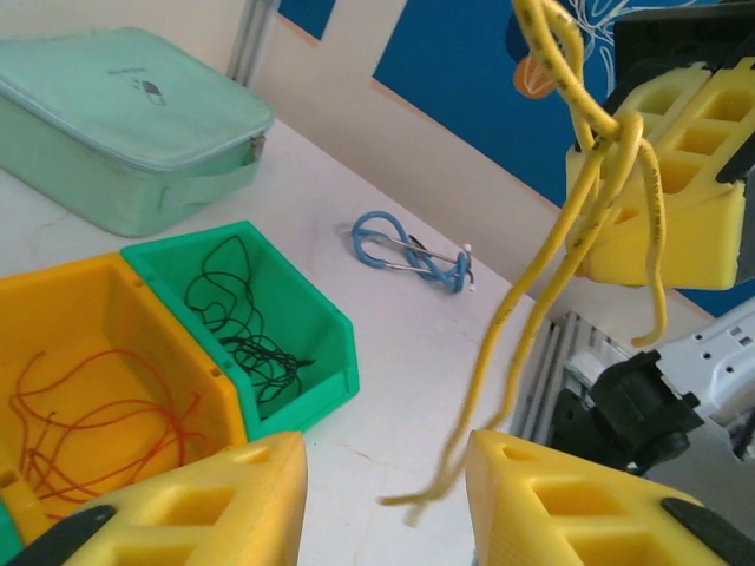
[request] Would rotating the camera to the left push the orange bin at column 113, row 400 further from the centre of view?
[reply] No
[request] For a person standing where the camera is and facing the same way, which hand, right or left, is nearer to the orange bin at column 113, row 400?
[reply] Left
